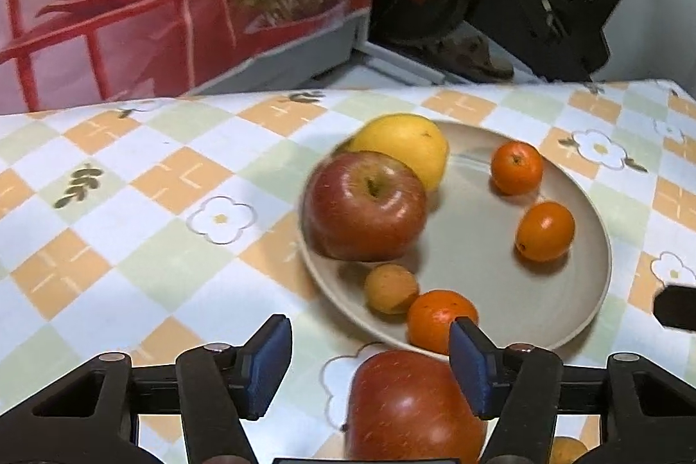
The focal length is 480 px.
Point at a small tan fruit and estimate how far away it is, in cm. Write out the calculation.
Position in the image: (391, 288)
Edge pixels: (374, 312), (404, 267)
Size in pixels = √((404 - 374)² + (312 - 267)²) = 54 px
Real size ≈ 2.8 cm
Distance = focal length · real size / size in pixels = 480 · 2.8 / 54 = 24.9 cm
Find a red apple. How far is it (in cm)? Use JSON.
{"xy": [413, 412], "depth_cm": 16.1}
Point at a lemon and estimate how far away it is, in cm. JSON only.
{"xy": [404, 151], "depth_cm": 28.4}
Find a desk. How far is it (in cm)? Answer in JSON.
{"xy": [57, 229], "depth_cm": 27.9}
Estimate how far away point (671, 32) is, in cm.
111.5
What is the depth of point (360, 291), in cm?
26.6
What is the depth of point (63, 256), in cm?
26.5
